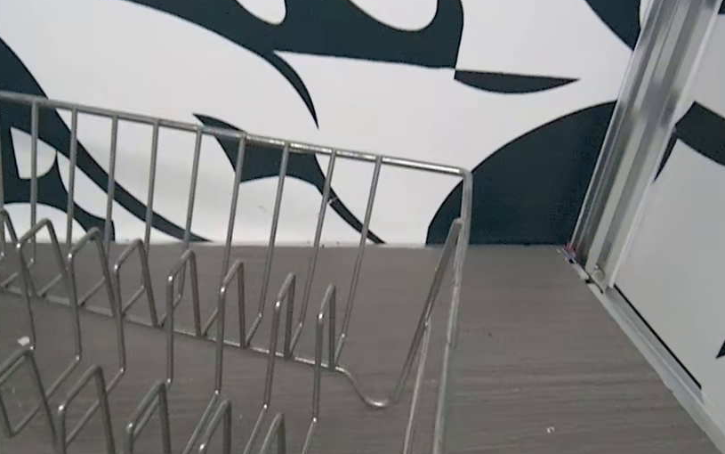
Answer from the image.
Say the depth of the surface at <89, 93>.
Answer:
The surface at <89, 93> sits about 434 mm away.
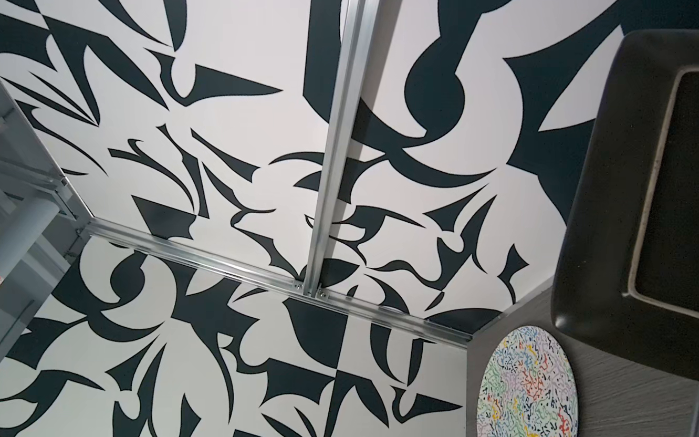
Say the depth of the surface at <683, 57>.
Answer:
The surface at <683, 57> sits about 224 mm away.
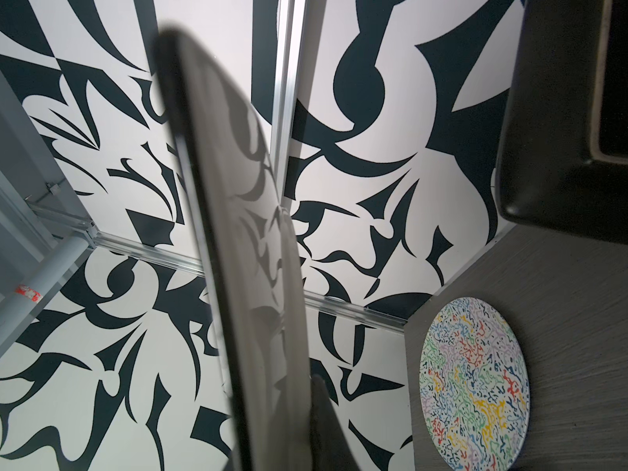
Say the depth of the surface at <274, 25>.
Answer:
The surface at <274, 25> sits about 345 mm away.
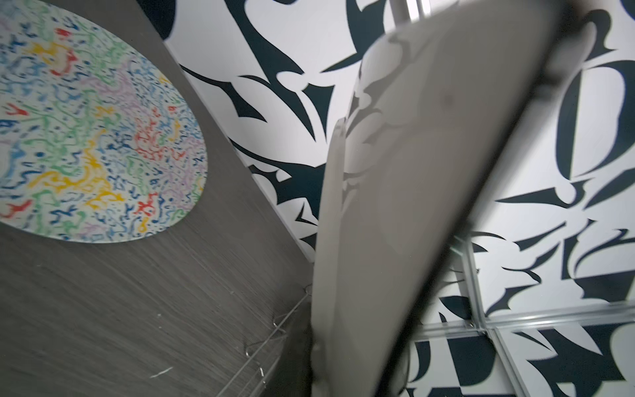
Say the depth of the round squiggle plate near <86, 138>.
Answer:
The round squiggle plate near <86, 138> sits about 241 mm away.
